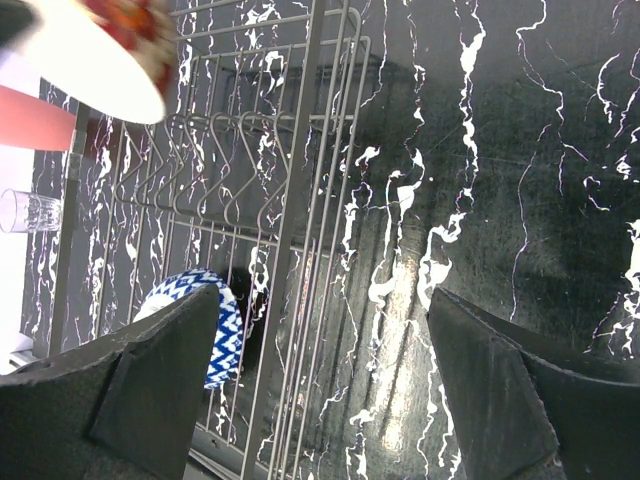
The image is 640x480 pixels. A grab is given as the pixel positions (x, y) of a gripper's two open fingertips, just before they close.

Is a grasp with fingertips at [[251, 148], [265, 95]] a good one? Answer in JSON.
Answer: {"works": true}

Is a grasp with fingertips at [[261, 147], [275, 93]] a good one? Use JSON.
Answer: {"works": true}

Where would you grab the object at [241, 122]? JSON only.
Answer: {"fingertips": [[253, 139], [262, 104]]}

